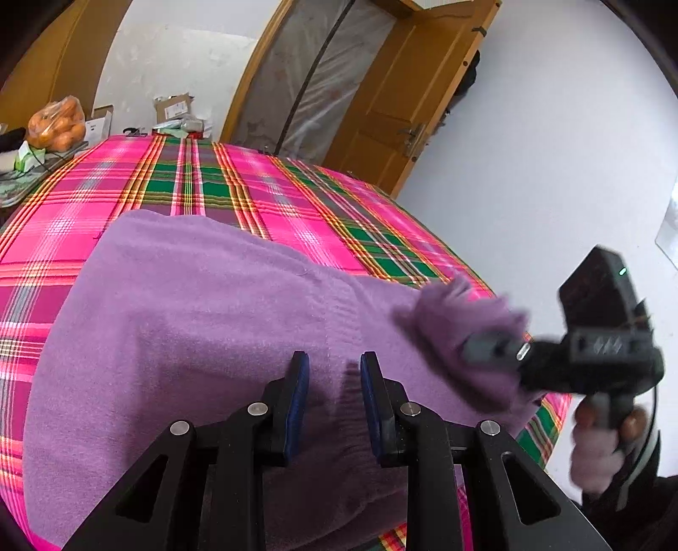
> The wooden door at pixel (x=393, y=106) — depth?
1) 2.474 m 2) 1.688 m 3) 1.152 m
3
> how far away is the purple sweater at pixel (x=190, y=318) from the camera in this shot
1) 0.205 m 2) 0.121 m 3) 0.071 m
2
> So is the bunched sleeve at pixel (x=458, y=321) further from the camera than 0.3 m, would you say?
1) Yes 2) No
2
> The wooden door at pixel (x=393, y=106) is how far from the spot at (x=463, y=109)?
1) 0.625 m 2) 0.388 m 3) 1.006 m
2
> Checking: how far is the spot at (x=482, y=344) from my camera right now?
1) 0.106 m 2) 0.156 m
2
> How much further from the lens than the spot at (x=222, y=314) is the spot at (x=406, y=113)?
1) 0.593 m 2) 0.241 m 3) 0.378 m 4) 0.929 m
4
